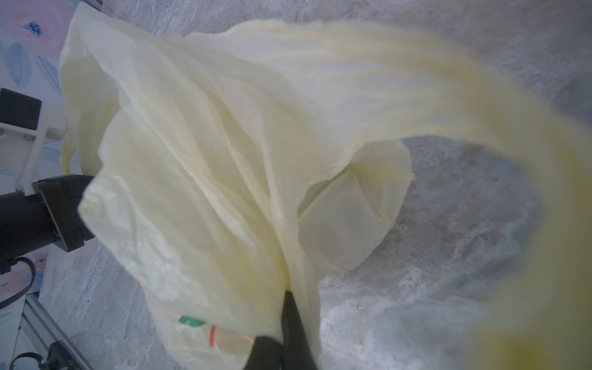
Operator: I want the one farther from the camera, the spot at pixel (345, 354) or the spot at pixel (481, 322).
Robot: the spot at pixel (345, 354)
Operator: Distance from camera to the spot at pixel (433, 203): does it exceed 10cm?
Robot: yep
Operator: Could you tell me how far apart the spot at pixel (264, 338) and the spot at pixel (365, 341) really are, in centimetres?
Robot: about 13.9cm
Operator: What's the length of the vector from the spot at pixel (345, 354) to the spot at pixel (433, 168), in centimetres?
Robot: about 15.8cm
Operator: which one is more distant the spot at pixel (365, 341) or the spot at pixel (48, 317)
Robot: the spot at pixel (48, 317)
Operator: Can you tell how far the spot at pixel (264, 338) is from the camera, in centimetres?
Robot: about 7.1cm
